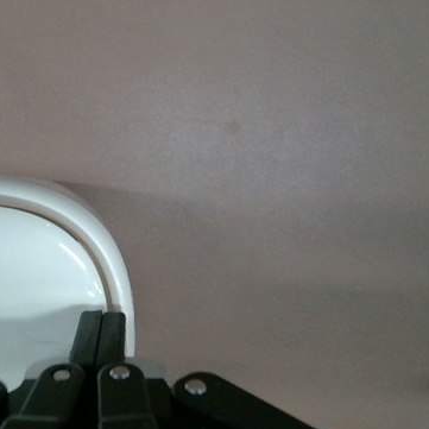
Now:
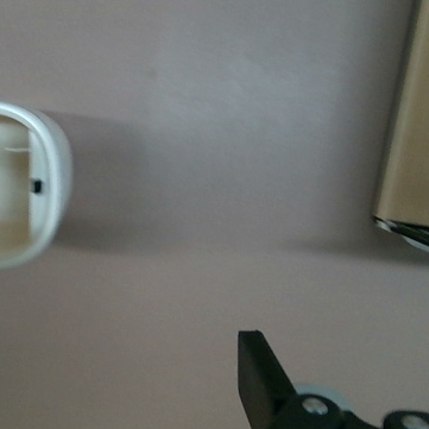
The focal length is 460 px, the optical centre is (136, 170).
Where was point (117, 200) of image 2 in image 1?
[175, 321]
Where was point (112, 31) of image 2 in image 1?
[174, 60]
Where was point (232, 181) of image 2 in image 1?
[346, 287]
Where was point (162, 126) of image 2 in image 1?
[246, 206]
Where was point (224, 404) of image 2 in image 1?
out of view
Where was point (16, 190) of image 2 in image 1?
hidden
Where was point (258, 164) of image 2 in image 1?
[383, 261]
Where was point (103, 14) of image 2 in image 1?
[161, 34]
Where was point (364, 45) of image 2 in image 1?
out of view
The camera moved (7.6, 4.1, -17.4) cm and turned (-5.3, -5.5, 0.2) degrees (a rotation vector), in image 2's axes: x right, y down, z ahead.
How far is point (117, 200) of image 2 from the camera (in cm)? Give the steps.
Same point in image 1: (175, 321)
Lens distortion: small
With the camera's turn undone = (175, 321) rotated by (5.3, 5.5, -0.2) degrees = (219, 276)
Parallax in x = 219 - 117 = 102 px
Pixels from centre = 219 - 136 = 83 px
Depth = (focal length * move right - pixels from centre * move ahead) / parallax = (460 * 7.6 - 83 * (-17.4)) / 102 = (3496 - (-1444.2)) / 102 = 4940.2 / 102 = 48.4 cm
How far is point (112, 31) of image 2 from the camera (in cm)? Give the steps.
Same point in image 1: (174, 60)
Lens distortion: small
With the camera's turn undone = (174, 60) rotated by (5.3, 5.5, -0.2) degrees = (220, 12)
Parallax in x = 220 - 112 = 108 px
Pixels from centre = 220 - 136 = 84 px
Depth = (focal length * move right - pixels from centre * move ahead) / parallax = (460 * 7.6 - 84 * (-17.4)) / 108 = (3496 - (-1461.6)) / 108 = 4957.6 / 108 = 45.9 cm
